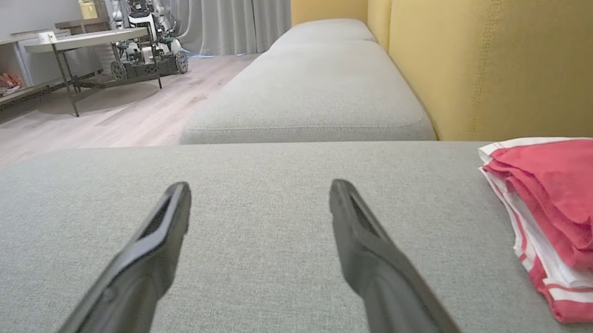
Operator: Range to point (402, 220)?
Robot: roughly 34.0 centimeters
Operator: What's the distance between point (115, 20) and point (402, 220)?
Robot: roughly 323.9 centimeters
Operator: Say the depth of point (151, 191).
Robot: roughly 41.3 centimeters
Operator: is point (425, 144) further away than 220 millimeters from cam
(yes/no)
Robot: yes
